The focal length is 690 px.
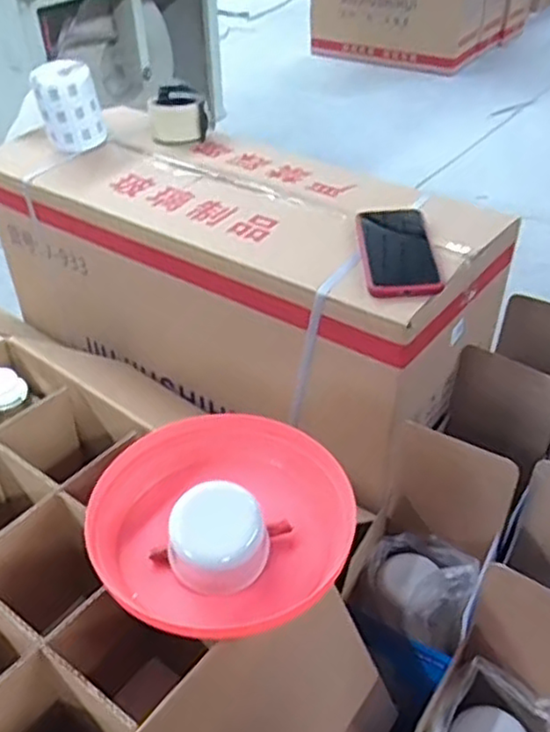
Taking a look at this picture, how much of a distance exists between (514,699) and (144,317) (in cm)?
65.8

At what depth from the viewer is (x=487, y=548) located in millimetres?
756

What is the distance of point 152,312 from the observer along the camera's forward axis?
96.1 centimetres

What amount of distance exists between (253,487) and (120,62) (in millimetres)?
1905

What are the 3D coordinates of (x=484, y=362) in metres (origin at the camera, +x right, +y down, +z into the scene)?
(0.260, -0.005, 0.858)

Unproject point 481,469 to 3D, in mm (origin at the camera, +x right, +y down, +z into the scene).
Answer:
(219, 110, 729)

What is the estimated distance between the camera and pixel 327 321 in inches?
29.97

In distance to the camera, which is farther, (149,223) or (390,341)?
(149,223)

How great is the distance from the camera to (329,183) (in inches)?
37.62

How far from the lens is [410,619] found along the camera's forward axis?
0.74 metres

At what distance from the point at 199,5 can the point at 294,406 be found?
188.6 centimetres

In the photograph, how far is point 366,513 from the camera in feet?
2.75

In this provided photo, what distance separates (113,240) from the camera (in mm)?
935

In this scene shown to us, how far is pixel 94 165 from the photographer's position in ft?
3.34

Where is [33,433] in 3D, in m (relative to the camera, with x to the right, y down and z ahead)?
(-0.286, 0.080, 0.822)

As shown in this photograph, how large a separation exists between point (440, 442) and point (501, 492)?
81 millimetres

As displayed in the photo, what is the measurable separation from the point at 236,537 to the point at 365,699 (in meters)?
0.24

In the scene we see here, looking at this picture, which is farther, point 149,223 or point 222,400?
point 222,400

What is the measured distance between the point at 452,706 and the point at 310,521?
22.3 cm

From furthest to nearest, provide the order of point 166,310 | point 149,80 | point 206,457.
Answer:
point 149,80, point 166,310, point 206,457

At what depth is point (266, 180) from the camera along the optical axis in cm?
97.2

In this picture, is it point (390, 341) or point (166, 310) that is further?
point (166, 310)

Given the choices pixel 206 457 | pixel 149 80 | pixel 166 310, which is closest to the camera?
pixel 206 457
